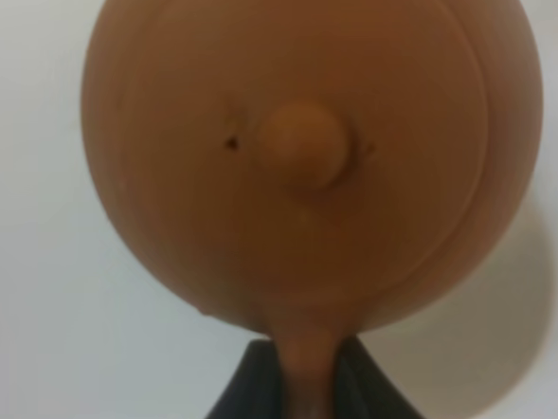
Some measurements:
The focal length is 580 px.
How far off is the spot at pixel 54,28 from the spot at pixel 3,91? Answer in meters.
0.031 m
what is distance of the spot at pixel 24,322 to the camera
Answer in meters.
0.234 m
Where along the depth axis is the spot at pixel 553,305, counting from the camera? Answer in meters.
0.217 m
